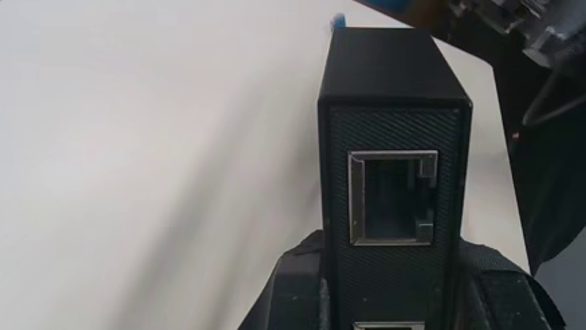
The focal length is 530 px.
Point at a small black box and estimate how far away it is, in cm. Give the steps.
Position in the image: (396, 107)
Endpoints: (323, 222), (460, 222)
Span in the image = 460 - 323 = 137 px
True span ≈ 2.0 cm
Distance = focal length * true span / span in the image = 530 * 2.0 / 137 = 7.7 cm
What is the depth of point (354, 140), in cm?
7.4
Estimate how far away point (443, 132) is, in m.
0.073
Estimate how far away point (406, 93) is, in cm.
7.3
